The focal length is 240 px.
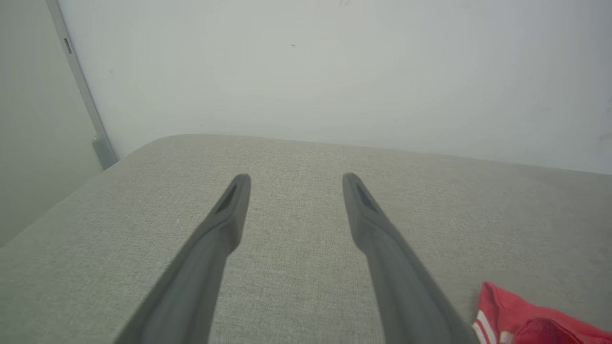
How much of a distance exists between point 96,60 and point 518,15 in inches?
42.73

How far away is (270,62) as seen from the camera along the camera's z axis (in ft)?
1.942

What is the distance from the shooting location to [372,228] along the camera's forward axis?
76mm

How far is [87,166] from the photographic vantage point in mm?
765

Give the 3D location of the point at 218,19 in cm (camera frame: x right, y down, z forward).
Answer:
(-20.6, -34.7, 55.7)

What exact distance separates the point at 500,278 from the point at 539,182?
0.849 ft

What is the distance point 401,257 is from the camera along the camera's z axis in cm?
6.6

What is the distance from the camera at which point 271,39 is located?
563 millimetres

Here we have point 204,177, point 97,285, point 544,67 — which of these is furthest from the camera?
point 544,67

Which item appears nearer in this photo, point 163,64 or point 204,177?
point 204,177

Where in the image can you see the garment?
(526,327)

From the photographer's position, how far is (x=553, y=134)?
0.588 m

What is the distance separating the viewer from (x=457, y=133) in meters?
0.621

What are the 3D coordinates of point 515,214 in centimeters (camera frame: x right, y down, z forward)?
(27.8, 6.8, 29.8)

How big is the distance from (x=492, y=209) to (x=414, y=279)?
1.085 ft

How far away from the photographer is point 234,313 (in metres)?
0.188

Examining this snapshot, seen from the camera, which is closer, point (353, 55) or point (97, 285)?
point (97, 285)

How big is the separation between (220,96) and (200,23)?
0.183 m
